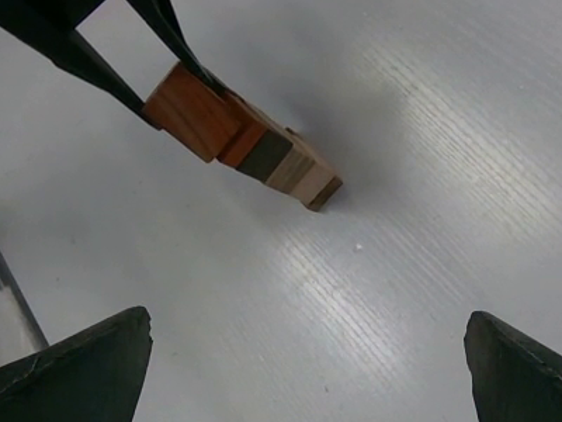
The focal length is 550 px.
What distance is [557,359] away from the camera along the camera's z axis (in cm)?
10.1

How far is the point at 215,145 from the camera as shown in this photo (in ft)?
0.968

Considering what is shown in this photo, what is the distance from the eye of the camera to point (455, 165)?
0.353 meters

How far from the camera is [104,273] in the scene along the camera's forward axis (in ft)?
1.647

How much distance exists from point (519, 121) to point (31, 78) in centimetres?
49.8

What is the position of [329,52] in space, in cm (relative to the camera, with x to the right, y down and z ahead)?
(3.7, -11.8, 42.1)

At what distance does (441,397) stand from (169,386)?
0.221 m

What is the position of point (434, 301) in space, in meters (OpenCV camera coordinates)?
(0.098, 0.058, 0.343)

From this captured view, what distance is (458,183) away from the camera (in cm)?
35.0

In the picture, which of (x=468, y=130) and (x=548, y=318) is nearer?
(x=548, y=318)

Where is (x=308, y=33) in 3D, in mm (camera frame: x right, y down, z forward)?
(22, -136, 434)

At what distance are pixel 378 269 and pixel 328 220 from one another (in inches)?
2.09

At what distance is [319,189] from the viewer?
38.1cm

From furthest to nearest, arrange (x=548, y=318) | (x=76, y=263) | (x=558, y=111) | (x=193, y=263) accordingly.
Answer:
(x=76, y=263), (x=193, y=263), (x=558, y=111), (x=548, y=318)

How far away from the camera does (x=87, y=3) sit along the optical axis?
0.310 meters

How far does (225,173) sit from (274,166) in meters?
0.125

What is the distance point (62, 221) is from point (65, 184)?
0.118 ft

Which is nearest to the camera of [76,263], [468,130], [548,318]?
[548,318]

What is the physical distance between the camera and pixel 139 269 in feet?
1.575

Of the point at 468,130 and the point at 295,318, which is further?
the point at 295,318

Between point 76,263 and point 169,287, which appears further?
point 76,263

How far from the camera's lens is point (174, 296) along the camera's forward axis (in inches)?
17.91

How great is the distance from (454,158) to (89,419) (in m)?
0.296
